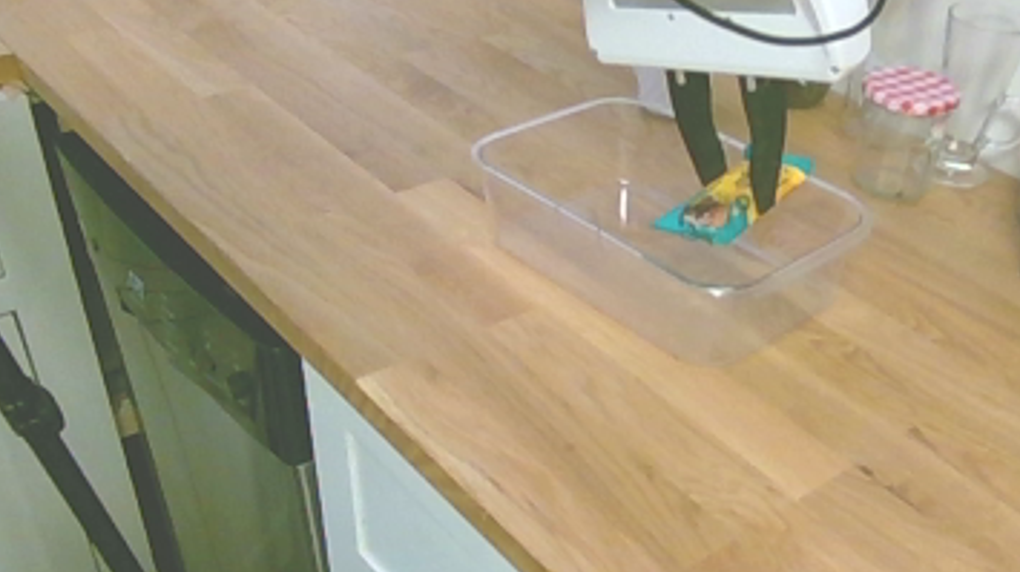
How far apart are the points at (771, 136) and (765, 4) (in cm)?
9.3
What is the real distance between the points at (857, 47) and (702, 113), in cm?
12.6
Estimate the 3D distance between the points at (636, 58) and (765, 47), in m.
0.106
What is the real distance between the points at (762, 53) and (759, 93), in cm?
3.1
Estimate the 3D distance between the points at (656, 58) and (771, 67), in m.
0.090
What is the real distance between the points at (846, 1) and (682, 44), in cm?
11.7
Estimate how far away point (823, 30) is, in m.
0.631
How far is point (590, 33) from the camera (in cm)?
74.6
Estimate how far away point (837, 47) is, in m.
0.634
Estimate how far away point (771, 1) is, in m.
0.649
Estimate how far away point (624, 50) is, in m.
0.735
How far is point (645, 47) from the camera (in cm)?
72.3
